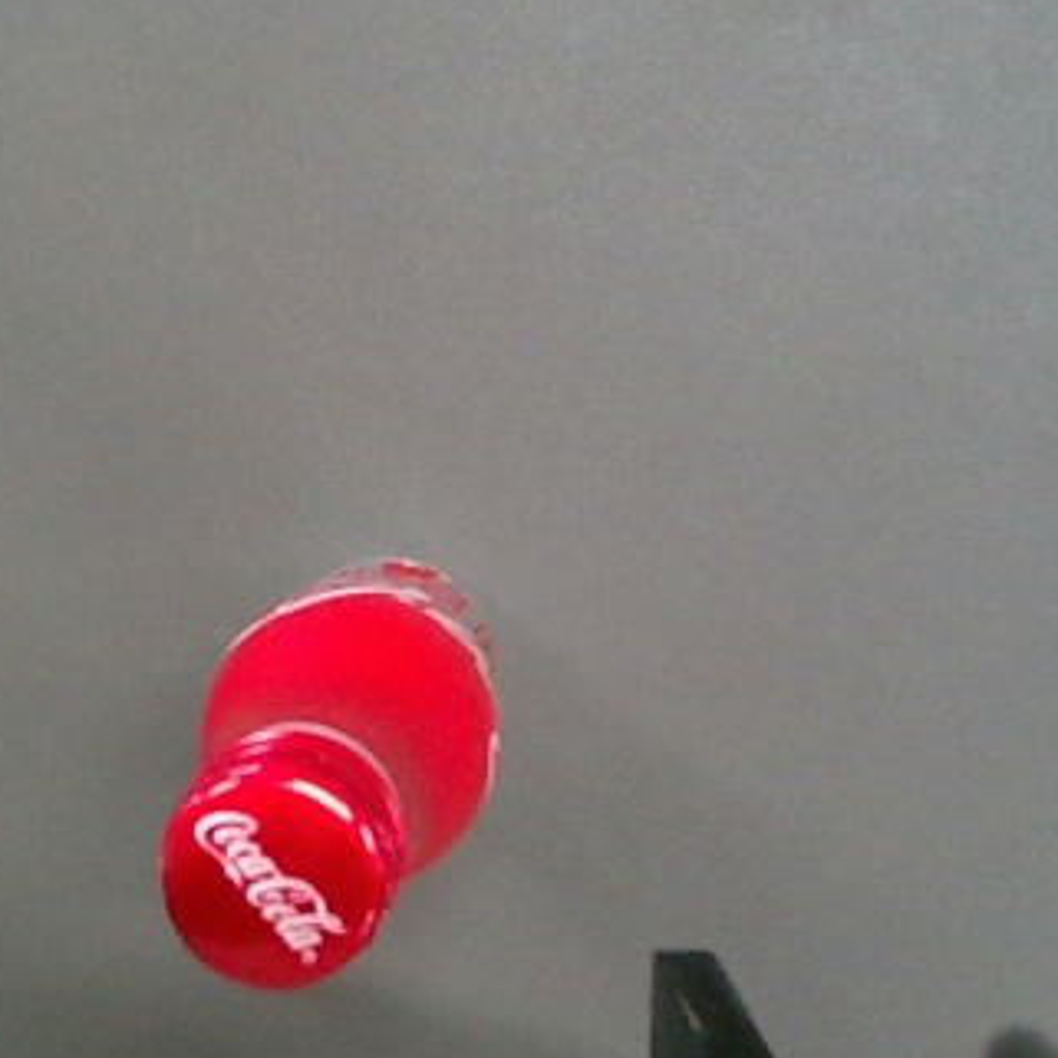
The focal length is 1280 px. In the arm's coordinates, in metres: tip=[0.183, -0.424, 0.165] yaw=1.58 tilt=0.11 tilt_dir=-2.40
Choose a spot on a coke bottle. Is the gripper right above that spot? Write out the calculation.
Coke bottle: pixel (321, 805)
Where the gripper would land: (380, 716)
Error right in the picture ≈ 0.008 m (measured parallel to the ground, though from here the point appears left of the landing spot)
Error up in the picture ≈ 0.028 m (measured parallel to the ground, though from here the point appears below the landing spot)
Picture right, in the arm's axes = (cos(yaw), sin(yaw)) = (cos(1.58), sin(1.58)) = (-0.009, 1.000)
Picture up, in the arm's axes = (-sin(yaw), cos(yaw)) = (-1.000, -0.009)
Move = error right × picture right + error up × picture up = 0.008 × (-0.009, 1.000) + 0.028 × (-1.000, -0.009) = (-0.028, 0.008) m
Target = tip + move = (0.183, -0.424) + (-0.028, 0.008) = (0.155, -0.416) m
Distance to move = √((-0.028)² + 0.008²) = 0.029 m
Lined up (within 0.02 m)? 0.029 ≥ 0.02, so no
